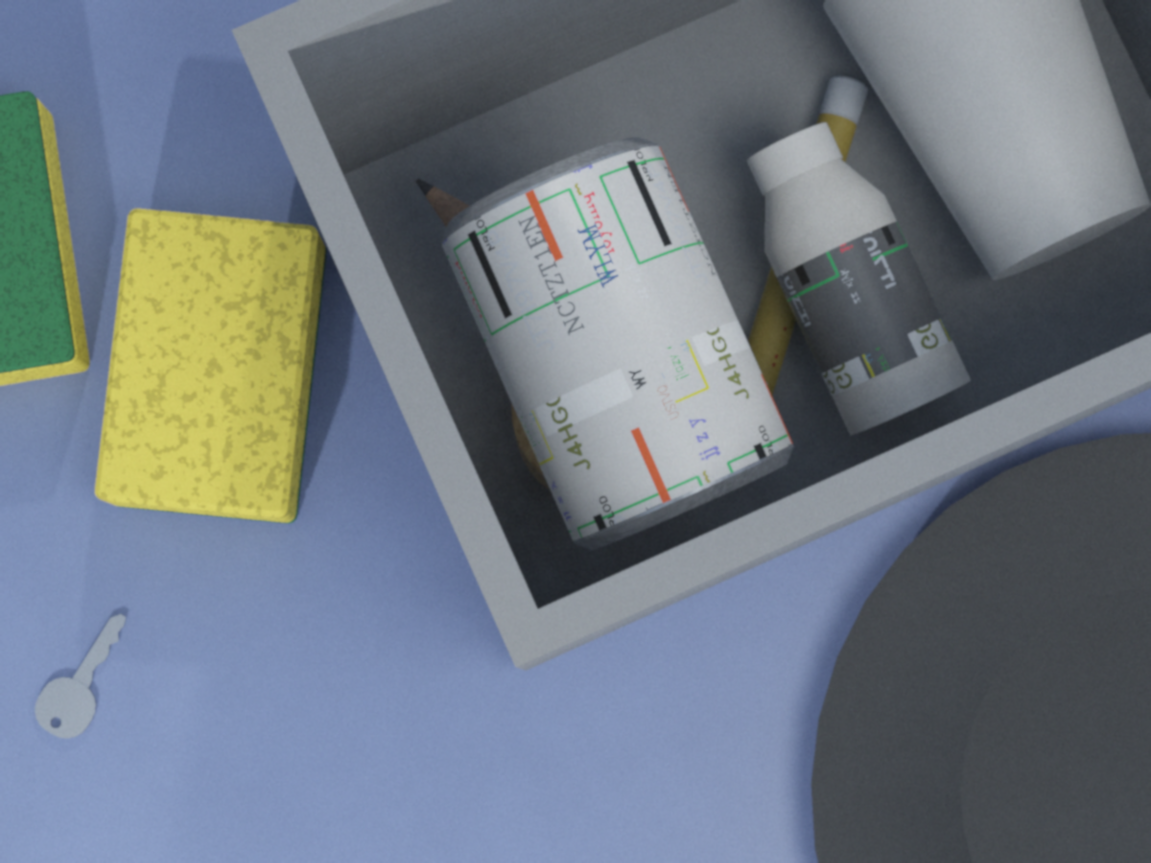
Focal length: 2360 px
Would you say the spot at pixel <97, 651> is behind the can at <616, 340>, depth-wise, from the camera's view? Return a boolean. true
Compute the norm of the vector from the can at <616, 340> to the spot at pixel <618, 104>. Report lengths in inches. 7.0
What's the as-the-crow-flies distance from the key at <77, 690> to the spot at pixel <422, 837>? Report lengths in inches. 5.2
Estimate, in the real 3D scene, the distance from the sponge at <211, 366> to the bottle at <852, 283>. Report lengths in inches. 8.6
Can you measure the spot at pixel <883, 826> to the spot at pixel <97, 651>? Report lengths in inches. 11.0
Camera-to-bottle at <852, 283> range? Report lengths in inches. 30.8
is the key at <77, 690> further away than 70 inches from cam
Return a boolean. false
